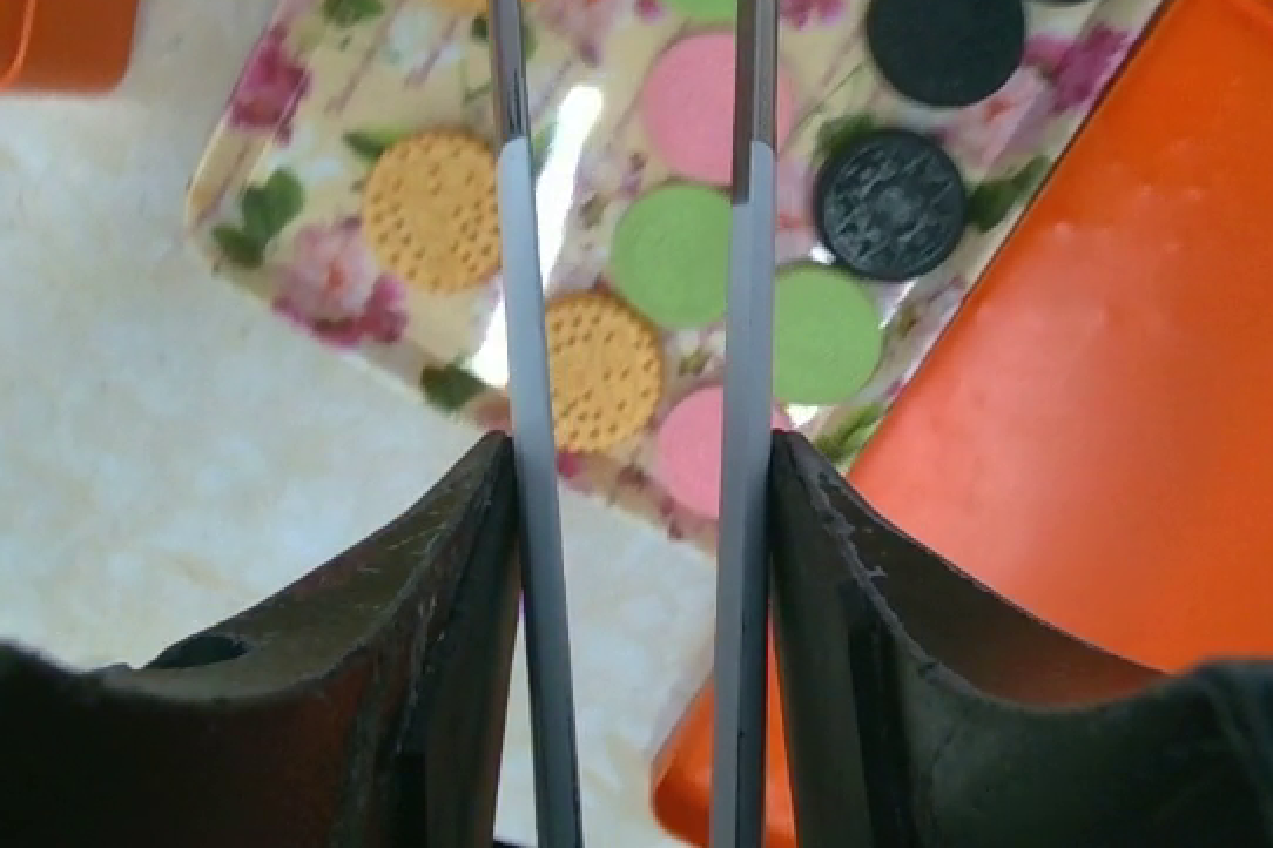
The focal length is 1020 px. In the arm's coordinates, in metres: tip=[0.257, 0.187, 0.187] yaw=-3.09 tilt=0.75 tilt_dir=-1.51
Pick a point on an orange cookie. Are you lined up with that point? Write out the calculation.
Orange cookie: at (430, 186)
Where the gripper would land, going straight down: (664, 316)
Error right in the image ≈ -0.069 m
Error up in the image ≈ 0.039 m
Image right, in the arm's axes = (cos(yaw), sin(yaw)) = (cos(-3.09), sin(-3.09)) = (-0.999, -0.052)
Image up, in the arm's axes = (-sin(yaw), cos(yaw)) = (0.052, -0.999)
Move = error right × image right + error up × image up = -0.069 × (-0.999, -0.052) + 0.039 × (0.052, -0.999) = (0.071, -0.035) m
Target = tip + move = (0.257, 0.187) + (0.071, -0.035) = (0.328, 0.152) m
Distance to move = √(0.071² + (-0.035)²) = 0.079 m
Lined up (within 0.02 m)? 0.079 ≥ 0.02, so no
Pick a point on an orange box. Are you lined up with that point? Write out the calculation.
Orange box: at (50, 45)
Where the gripper would land, going straight down: (664, 316)
Error right in the image ≈ -0.164 m
Error up in the image ≈ 0.076 m
Image right, in the arm's axes = (cos(yaw), sin(yaw)) = (cos(-3.09), sin(-3.09)) = (-0.999, -0.052)
Image up, in the arm's axes = (-sin(yaw), cos(yaw)) = (0.052, -0.999)
Move = error right × image right + error up × image up = -0.164 × (-0.999, -0.052) + 0.076 × (0.052, -0.999) = (0.168, -0.067) m
Target = tip + move = (0.257, 0.187) + (0.168, -0.067) = (0.425, 0.120) m
Distance to move = √(0.168² + (-0.067)²) = 0.181 m
Lined up (within 0.02 m)? 0.181 ≥ 0.02, so no
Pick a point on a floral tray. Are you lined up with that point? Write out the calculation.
Floral tray: at (367, 66)
Where the gripper would land, going straight down: (664, 316)
Error right in the image ≈ -0.090 m
Error up in the image ≈ 0.075 m
Image right, in the arm's axes = (cos(yaw), sin(yaw)) = (cos(-3.09), sin(-3.09)) = (-0.999, -0.052)
Image up, in the arm's axes = (-sin(yaw), cos(yaw)) = (0.052, -0.999)
Move = error right × image right + error up × image up = -0.090 × (-0.999, -0.052) + 0.075 × (0.052, -0.999) = (0.094, -0.070) m
Target = tip + move = (0.257, 0.187) + (0.094, -0.070) = (0.351, 0.117) m
Distance to move = √(0.094² + (-0.070)²) = 0.117 m
Lined up (within 0.02 m)? 0.117 ≥ 0.02, so no
